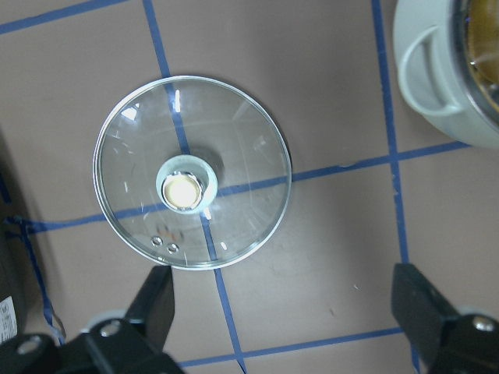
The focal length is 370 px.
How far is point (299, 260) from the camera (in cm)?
46.5
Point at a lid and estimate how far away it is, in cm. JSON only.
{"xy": [192, 163], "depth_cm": 39.6}
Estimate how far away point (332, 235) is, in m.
0.455
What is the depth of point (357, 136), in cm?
42.4
